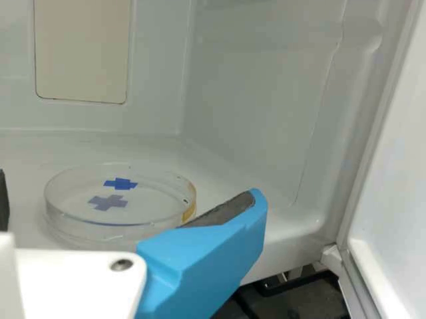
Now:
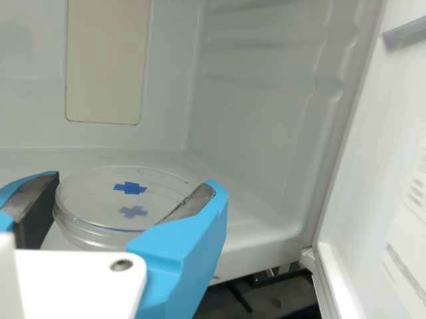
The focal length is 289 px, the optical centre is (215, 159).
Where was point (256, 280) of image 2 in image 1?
[266, 285]
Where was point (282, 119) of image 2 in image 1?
[297, 85]
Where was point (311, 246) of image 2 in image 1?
[335, 242]
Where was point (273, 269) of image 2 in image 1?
[285, 272]
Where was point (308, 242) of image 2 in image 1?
[331, 238]
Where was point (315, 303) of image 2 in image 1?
[343, 314]
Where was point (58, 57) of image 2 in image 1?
[25, 21]
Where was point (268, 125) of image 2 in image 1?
[279, 95]
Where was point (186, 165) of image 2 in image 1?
[181, 150]
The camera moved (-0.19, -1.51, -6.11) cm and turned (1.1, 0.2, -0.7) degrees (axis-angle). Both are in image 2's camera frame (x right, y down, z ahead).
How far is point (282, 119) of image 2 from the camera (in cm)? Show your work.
In image 1: (297, 85)
Lens distortion: small
Without the rotation = (297, 85) rotated by (-1.1, -0.2, 0.7) degrees = (296, 92)
Parallax in y = 92 - 119 = -27 px
Pixels from centre = 92 - 159 = -67 px
Depth = (focal length · move down - pixels from centre · move ahead) / parallax = (289 · (-1.51) - (-67) · (-6.11)) / (-27) = (-436.39 - 409.37) / (-27) = -845.76 / (-27) = 31.3 cm
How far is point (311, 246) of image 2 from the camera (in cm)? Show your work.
In image 1: (335, 242)
Lens distortion: small
Without the rotation = (335, 242) rotated by (-1.1, -0.2, 0.7) degrees = (333, 249)
Parallax in x = 333 - 311 = 22 px
Pixels from centre = 333 - 215 = 118 px
Depth = (focal length · move right - pixels from centre · move ahead) / parallax = (289 · (-0.19) - 118 · (-6.11)) / 22 = (-54.91 - (-720.98)) / 22 = 666.07 / 22 = 30.3 cm
